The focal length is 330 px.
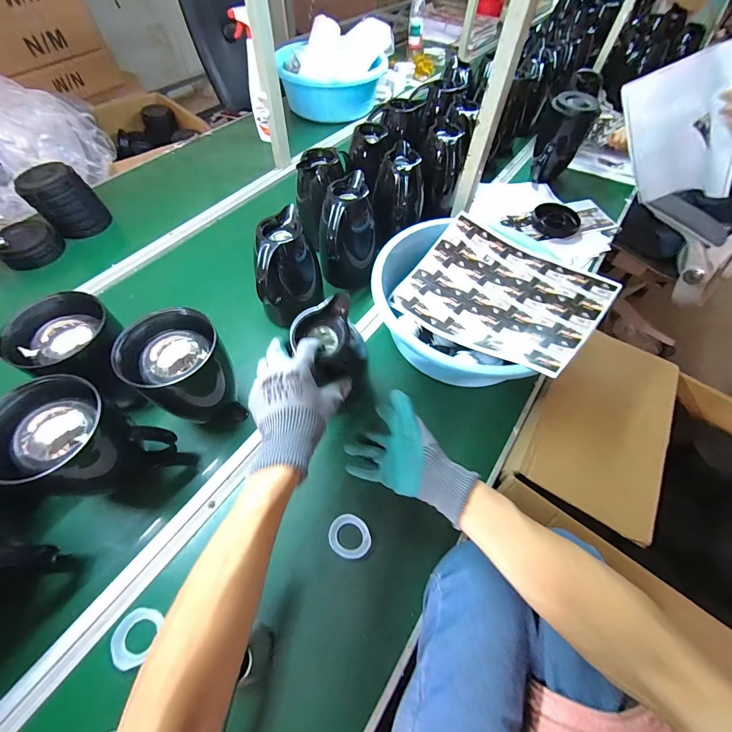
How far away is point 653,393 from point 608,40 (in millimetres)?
1533

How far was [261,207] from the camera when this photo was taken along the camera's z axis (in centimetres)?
85.4

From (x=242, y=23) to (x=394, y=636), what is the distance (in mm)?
1381

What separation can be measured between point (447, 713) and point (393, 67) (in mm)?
1854

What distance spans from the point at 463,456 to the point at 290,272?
466mm

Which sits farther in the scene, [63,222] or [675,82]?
[675,82]

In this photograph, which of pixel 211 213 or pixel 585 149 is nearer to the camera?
pixel 211 213

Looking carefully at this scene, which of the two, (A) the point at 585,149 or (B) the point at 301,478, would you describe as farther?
(A) the point at 585,149

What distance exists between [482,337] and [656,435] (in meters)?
0.37

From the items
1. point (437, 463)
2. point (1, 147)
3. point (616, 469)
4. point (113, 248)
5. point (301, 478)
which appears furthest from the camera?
point (1, 147)

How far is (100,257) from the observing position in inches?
34.99

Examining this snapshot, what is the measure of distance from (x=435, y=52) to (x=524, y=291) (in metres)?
1.62

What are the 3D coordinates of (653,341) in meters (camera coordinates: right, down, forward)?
(1.416, -0.122, 1.649)

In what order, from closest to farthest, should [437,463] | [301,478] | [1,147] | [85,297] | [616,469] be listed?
[301,478], [437,463], [85,297], [616,469], [1,147]

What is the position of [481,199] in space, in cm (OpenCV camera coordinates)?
(34.2, -49.6, 99.4)

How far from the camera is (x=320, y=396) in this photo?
0.39 meters

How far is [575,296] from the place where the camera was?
0.60 meters

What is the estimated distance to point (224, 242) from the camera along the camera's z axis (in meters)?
0.85

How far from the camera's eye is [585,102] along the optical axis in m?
0.93

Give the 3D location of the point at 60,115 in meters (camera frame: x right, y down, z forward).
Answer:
(-1.014, -0.831, 1.110)

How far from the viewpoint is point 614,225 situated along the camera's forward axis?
94.6cm

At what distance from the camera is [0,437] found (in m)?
0.39

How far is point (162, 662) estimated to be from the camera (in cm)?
23.2
